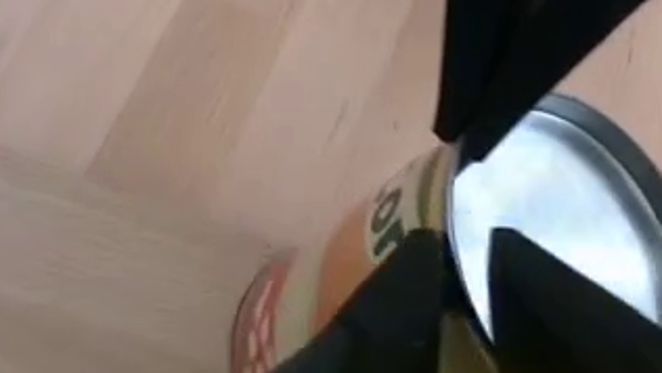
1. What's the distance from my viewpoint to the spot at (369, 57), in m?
Roughly 0.307 meters
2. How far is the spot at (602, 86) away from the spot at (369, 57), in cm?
Roughly 11.6 centimeters
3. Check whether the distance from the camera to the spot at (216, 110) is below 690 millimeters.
Yes
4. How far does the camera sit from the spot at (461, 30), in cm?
Roughly 10.8 centimeters
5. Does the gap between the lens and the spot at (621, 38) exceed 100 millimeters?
Yes
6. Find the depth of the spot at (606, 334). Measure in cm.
Roughly 7.0 centimeters
